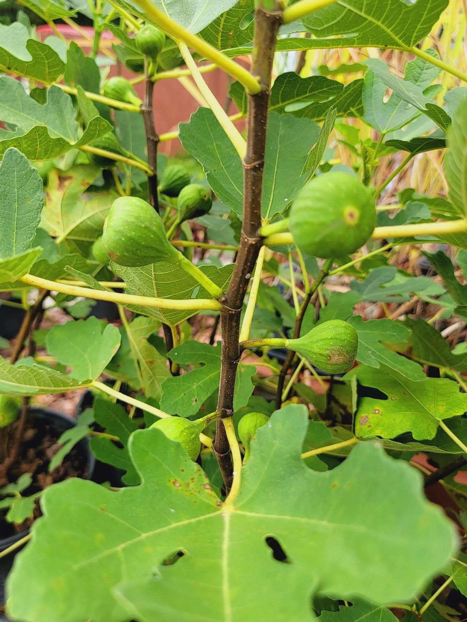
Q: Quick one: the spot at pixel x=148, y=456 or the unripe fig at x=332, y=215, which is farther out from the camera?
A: the spot at pixel x=148, y=456
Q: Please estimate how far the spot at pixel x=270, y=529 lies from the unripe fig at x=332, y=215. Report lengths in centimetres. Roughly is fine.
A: 13 centimetres
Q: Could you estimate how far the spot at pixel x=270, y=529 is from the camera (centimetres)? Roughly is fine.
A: 22 centimetres
